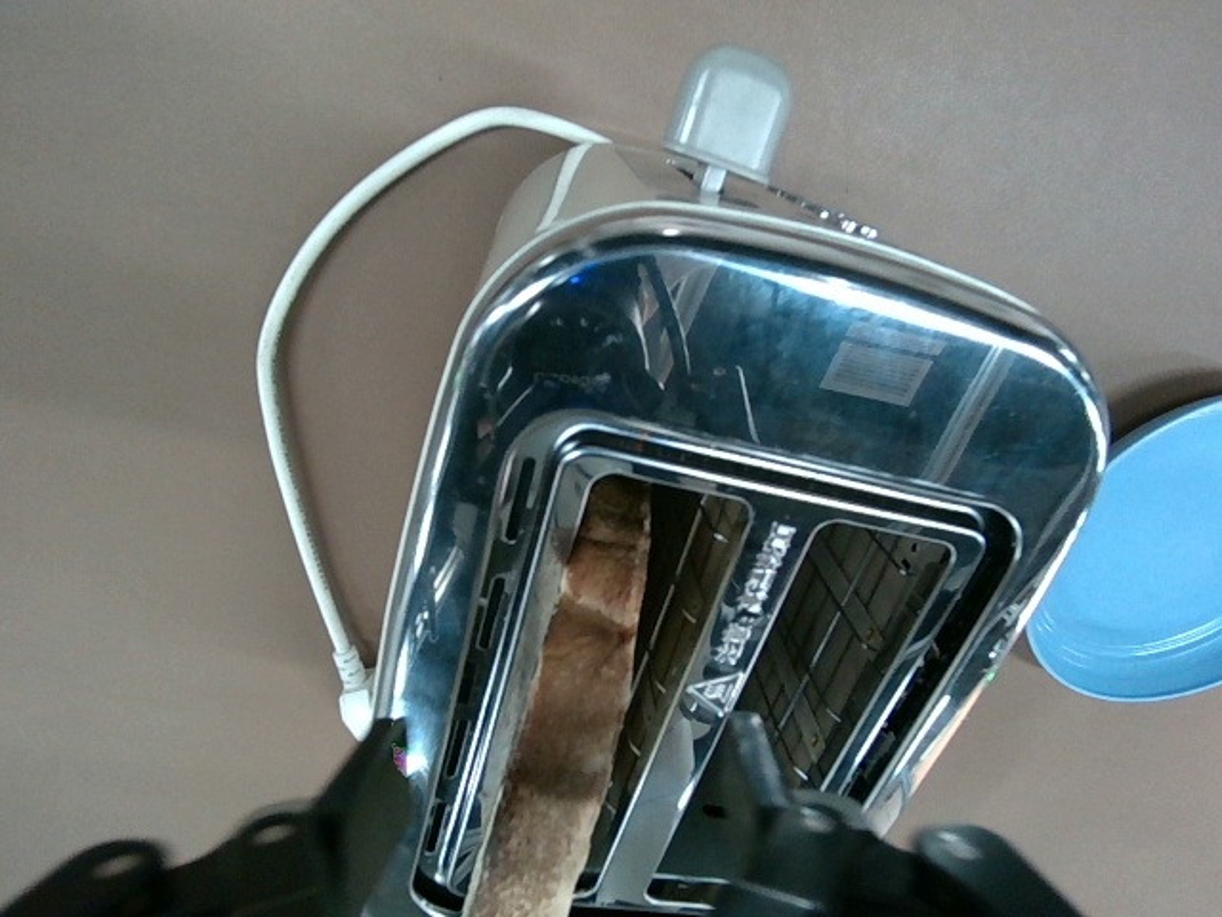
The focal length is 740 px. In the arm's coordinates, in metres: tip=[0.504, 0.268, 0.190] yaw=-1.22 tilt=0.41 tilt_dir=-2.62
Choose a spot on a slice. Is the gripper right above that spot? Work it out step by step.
Slice: pixel (573, 709)
Spot straight below the gripper: (570, 746)
Gap right in the picture ≈ 0.001 m
Gap up in the picture ≈ 0.027 m
Picture right, in the arm's axes = (cos(yaw), sin(yaw)) = (cos(-1.22), sin(-1.22)) = (0.344, -0.939)
Picture up, in the arm's axes = (-sin(yaw), cos(yaw)) = (0.939, 0.344)
Move = gap right × picture right + gap up × picture up = 0.001 × (0.344, -0.939) + 0.027 × (0.939, 0.344) = (0.026, 0.008) m
Target = tip + move = (0.504, 0.268) + (0.026, 0.008) = (0.530, 0.276) m
Distance to move = √(0.026² + 0.008²) = 0.027 m
Lined up (within 0.02 m)? 0.027 ≥ 0.02, so no
